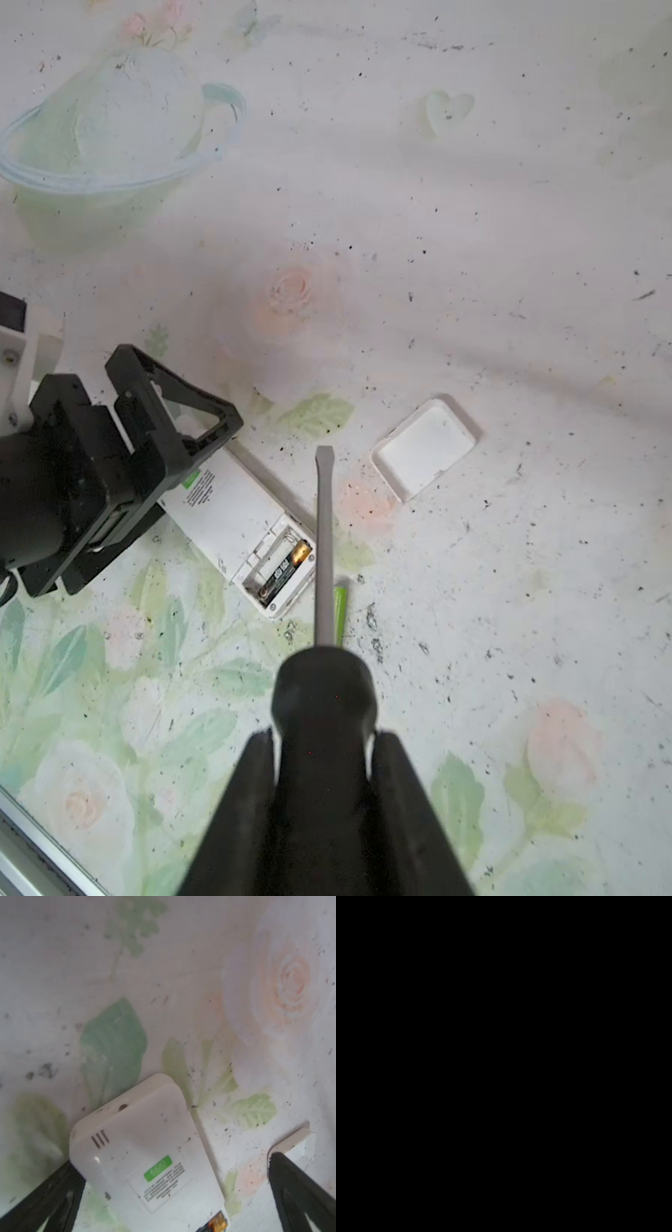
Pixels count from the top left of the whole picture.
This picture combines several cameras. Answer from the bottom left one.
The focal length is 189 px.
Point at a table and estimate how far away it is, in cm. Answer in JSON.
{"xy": [207, 969], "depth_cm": 10.2}
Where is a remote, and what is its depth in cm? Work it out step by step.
Position in the image: (138, 1128)
Endpoints: (96, 1189), (201, 1140)
Span in the image = sqrt((201 - 96)**2 + (1189 - 1140)**2) = 116 px
Physical span ~ 5.4 cm
Depth = focal length * physical span / span in the image = 189 * 5.4 / 116 = 8.8 cm
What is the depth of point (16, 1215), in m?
0.06
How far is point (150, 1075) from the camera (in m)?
0.10
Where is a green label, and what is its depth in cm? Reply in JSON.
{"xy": [157, 1165], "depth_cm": 9.4}
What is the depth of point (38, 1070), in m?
0.08
